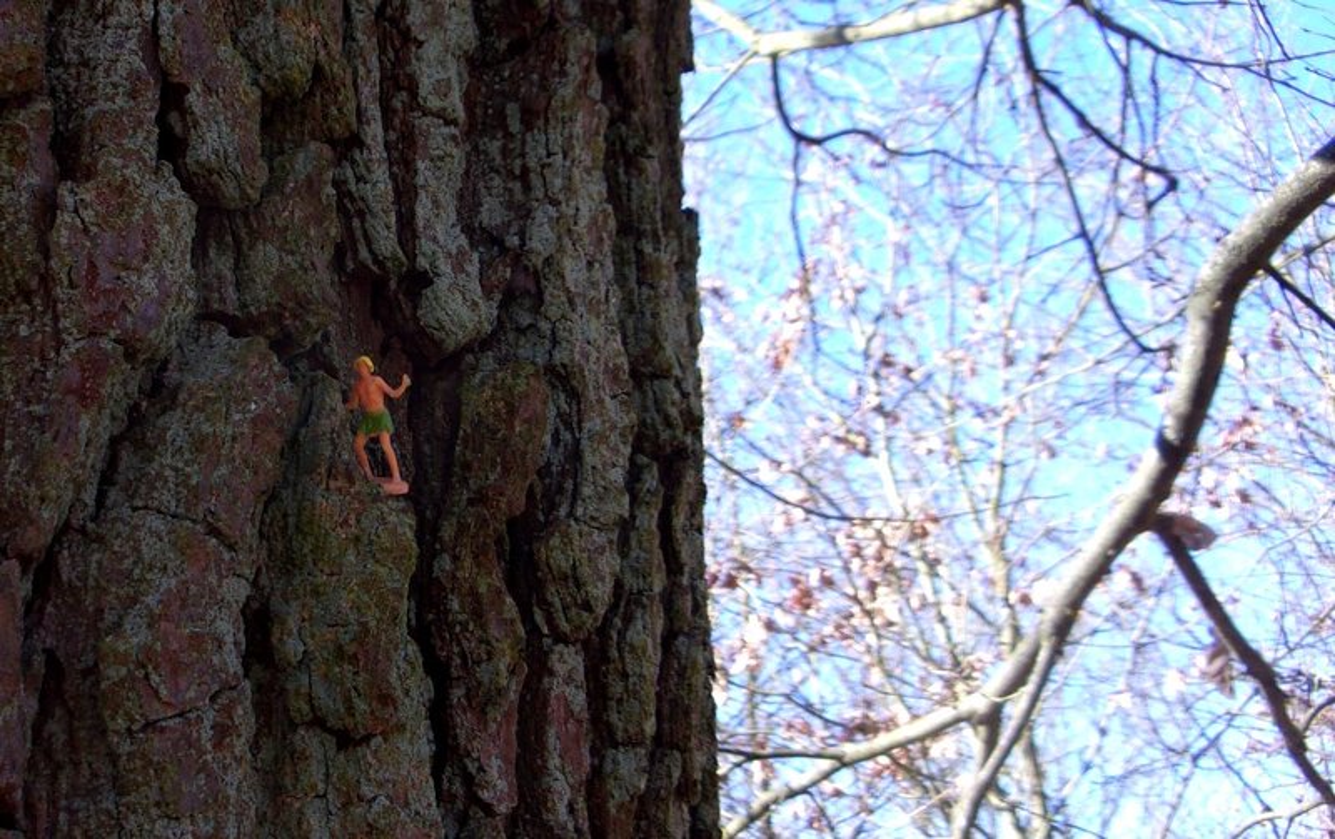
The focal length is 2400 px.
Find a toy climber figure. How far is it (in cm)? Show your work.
Pixel: (376, 421)
Endpoints: (366, 356), (387, 494)
Apparent size = sqrt((387 - 366)**2 + (494 - 356)**2) = 140 px
Physical size ~ 4.9 cm
Depth = focal length * physical size / apparent size = 2400 * 4.9 / 140 = 84.0 cm
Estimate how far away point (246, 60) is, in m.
0.841
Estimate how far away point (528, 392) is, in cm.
87.8
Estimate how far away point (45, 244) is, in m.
0.763
